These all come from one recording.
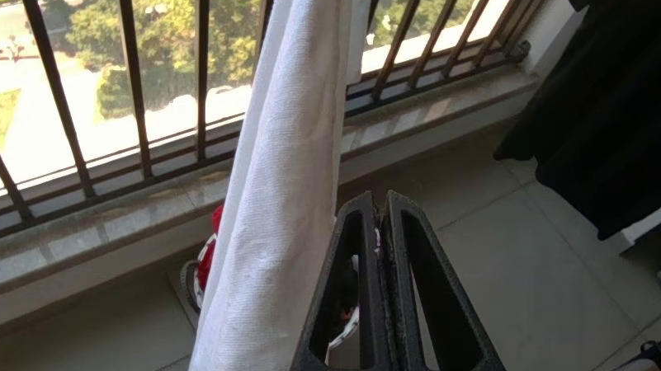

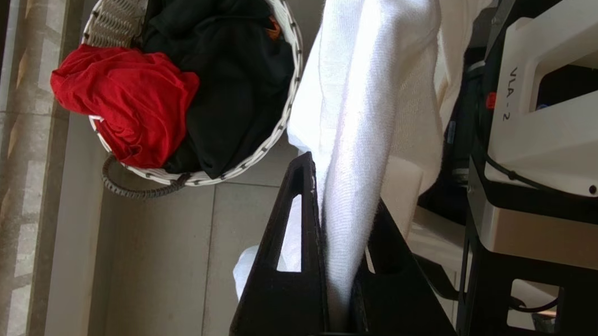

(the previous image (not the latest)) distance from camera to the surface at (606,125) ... 88 centimetres
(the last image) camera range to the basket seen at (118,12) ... 64 centimetres
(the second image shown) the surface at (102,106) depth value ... 57 centimetres
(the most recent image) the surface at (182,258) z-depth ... 92 centimetres
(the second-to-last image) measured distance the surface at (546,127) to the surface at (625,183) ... 17 centimetres
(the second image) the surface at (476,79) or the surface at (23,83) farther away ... the surface at (23,83)
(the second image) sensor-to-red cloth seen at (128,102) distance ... 57 centimetres
